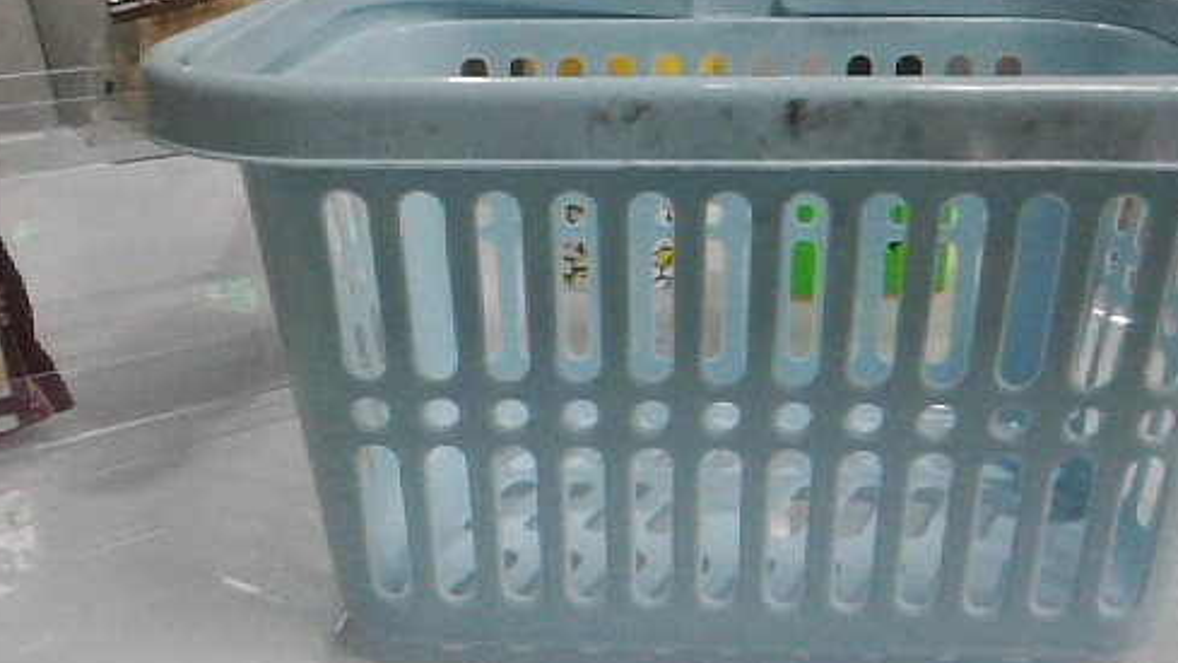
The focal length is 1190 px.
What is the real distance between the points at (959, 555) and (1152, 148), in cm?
12.8
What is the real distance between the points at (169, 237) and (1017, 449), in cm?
59.9
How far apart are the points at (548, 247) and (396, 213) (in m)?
0.038
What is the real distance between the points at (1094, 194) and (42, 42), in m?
1.666
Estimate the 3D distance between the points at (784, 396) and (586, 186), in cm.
7.6
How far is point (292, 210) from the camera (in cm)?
29.9
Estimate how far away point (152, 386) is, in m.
0.543
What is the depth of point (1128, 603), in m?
0.343
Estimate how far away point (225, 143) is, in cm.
27.2
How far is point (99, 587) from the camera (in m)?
0.403
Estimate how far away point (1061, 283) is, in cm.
29.6
